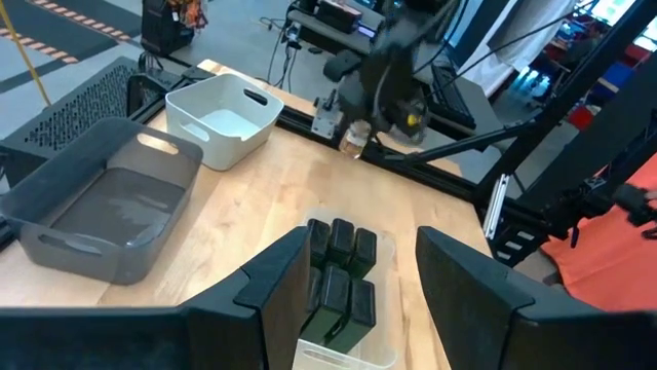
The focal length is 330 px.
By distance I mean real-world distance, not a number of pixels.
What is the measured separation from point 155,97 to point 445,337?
67.8 centimetres

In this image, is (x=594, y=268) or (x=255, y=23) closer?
(x=594, y=268)

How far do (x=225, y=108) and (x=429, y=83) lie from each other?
2.047ft

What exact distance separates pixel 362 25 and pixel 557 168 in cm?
232.8

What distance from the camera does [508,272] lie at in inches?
2.84

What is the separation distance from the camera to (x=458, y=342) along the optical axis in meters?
0.08

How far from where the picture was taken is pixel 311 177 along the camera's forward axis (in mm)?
657

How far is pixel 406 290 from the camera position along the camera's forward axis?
20.98 inches

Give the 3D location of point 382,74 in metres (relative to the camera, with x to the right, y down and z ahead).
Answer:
(0.062, -0.138, 0.403)

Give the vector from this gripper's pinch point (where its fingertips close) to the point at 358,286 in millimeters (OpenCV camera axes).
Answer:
(22, 96, 283)

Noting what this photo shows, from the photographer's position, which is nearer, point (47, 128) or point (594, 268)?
point (47, 128)

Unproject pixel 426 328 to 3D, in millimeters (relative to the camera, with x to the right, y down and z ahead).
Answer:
(142, 209, 494)

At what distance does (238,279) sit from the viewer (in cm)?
6.9

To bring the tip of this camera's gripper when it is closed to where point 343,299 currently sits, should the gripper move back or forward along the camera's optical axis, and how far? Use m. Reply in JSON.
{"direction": "forward", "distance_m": 0.259}

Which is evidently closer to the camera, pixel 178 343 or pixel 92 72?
pixel 178 343

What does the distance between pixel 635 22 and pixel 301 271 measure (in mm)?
762

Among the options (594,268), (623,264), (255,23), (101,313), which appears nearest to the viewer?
(101,313)

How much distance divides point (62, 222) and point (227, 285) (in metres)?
0.45

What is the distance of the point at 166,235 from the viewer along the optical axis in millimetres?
417

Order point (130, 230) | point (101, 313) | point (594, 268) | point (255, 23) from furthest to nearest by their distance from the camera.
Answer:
point (255, 23) > point (594, 268) > point (130, 230) > point (101, 313)

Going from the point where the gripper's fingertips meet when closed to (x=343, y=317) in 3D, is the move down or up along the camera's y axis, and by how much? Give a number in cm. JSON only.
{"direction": "down", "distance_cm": 12.3}

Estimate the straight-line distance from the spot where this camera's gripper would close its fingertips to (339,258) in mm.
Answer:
326

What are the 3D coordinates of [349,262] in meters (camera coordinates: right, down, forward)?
(0.024, 0.097, 0.434)

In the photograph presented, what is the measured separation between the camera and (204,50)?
8.700ft

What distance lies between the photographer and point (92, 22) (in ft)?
7.79

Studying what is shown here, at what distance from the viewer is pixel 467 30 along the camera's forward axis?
476.2 centimetres

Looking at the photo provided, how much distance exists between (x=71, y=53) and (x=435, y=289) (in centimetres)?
265.6
